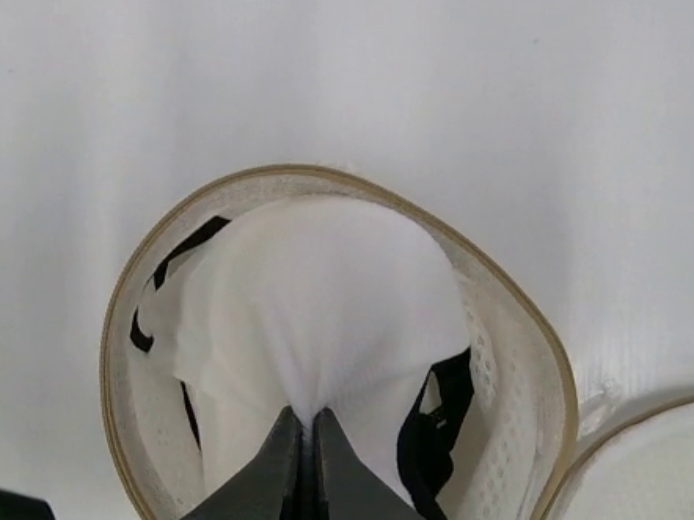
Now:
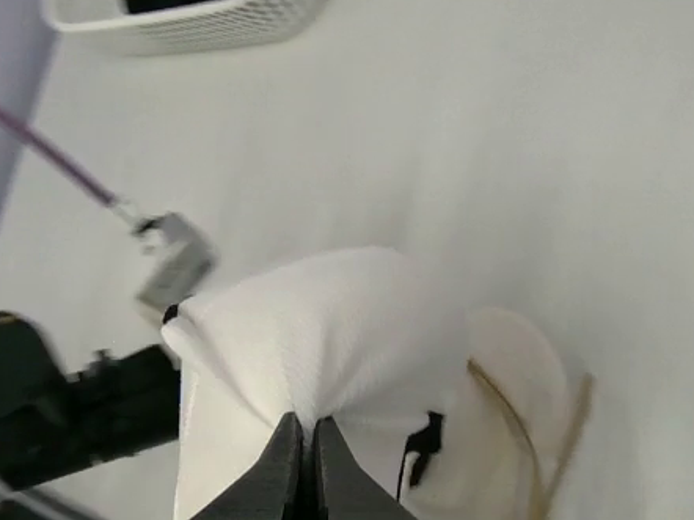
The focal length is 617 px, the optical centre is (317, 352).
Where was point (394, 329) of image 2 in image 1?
moved
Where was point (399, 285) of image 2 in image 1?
moved
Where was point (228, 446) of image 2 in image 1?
moved
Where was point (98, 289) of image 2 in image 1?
out of view
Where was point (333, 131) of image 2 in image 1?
out of view
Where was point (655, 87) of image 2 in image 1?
out of view
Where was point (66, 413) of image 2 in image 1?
moved
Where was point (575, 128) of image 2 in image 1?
out of view
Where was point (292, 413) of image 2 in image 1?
moved
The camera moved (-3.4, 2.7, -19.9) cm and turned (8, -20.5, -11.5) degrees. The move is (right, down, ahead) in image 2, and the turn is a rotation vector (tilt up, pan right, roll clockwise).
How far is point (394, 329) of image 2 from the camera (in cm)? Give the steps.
Same point in image 1: it moved, so can't triangulate
Estimated depth: about 16.1 cm
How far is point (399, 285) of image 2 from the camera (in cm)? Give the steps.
Same point in image 1: it moved, so can't triangulate
Estimated depth: about 16.9 cm
